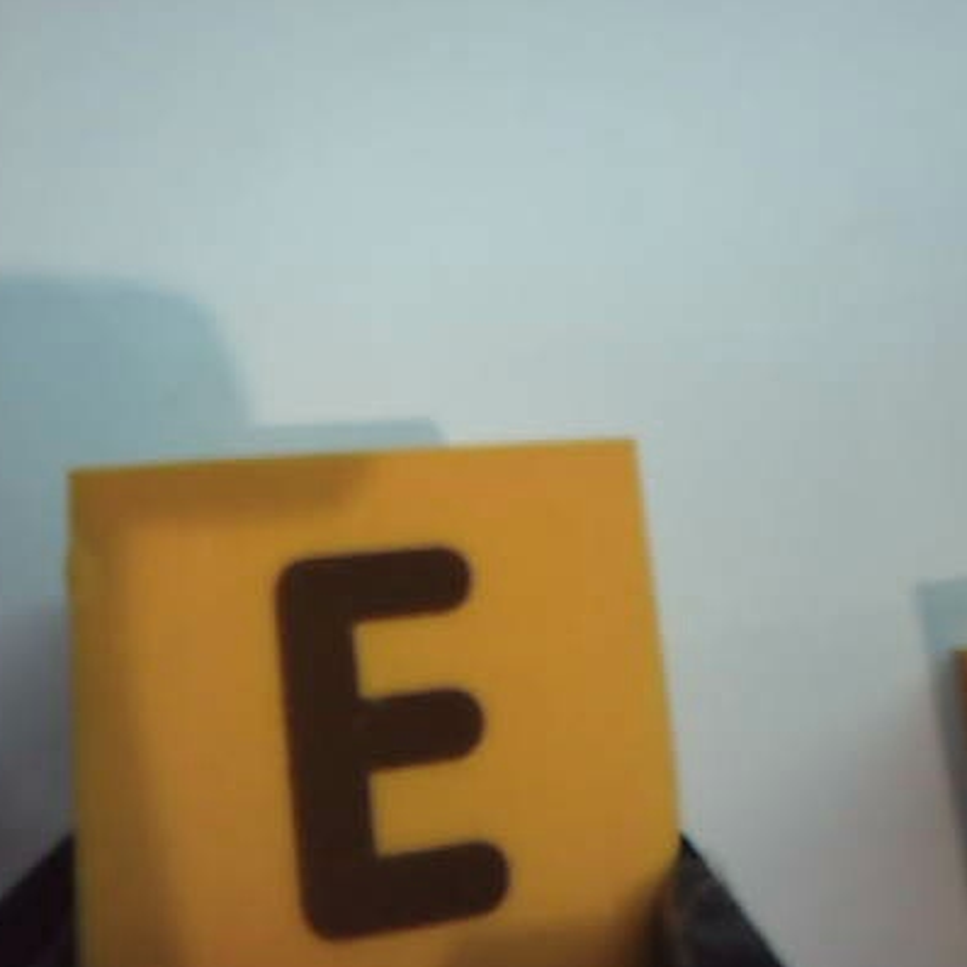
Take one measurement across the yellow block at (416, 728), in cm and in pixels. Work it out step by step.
True size: about 4.8 cm
Edge pixels: (75, 738), (666, 721)
Size in the image = sqrt((666 - 75)^2 + (738 - 721)^2) = 591 px
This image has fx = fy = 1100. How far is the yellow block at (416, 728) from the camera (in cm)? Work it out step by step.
Distance = focal length * true size / size in the image = 1100 * 4.8 / 591 = 8.9 cm
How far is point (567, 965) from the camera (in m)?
0.090
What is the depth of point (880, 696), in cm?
16.7
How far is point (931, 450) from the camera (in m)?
0.175
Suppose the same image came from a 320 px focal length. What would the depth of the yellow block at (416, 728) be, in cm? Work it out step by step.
Distance = focal length * true size / size in the image = 320 * 4.8 / 591 = 2.6 cm
